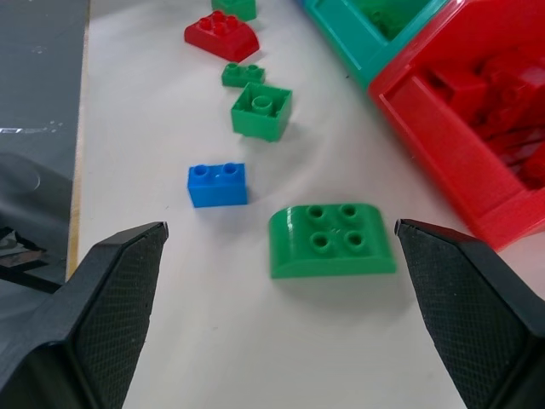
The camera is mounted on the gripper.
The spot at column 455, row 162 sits sixteen centimetres from the camera.
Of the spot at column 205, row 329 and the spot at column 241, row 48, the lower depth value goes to the spot at column 205, row 329.
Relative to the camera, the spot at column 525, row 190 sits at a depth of fourteen centimetres.
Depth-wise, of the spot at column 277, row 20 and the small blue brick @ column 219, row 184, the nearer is the small blue brick @ column 219, row 184.
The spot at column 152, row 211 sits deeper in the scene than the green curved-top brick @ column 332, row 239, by three centimetres.
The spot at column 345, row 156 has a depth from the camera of twenty-two centimetres.
